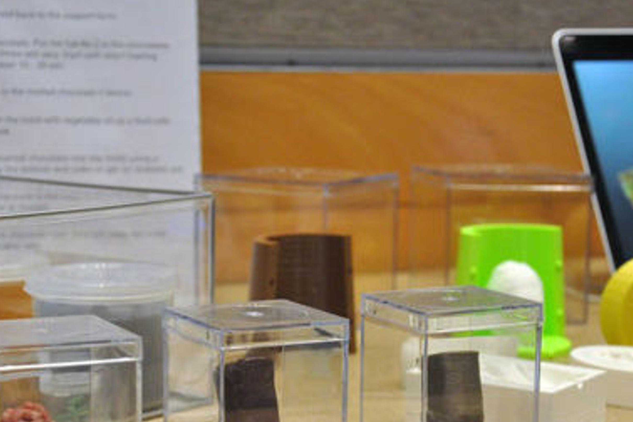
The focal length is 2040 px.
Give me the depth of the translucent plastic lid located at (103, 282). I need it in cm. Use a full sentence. In this image, the depth of the translucent plastic lid located at (103, 282) is roughly 90.5 cm.
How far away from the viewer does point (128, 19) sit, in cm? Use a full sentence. Seen from the camera, point (128, 19) lies at a depth of 113.9 cm.
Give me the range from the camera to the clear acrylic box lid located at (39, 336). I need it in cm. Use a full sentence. Measured from the camera, the clear acrylic box lid located at (39, 336) is 78.7 cm away.
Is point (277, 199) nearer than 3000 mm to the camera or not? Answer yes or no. yes
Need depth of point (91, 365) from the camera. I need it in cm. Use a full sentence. The camera sees point (91, 365) at a depth of 78.5 cm.
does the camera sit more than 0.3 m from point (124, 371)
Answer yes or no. yes
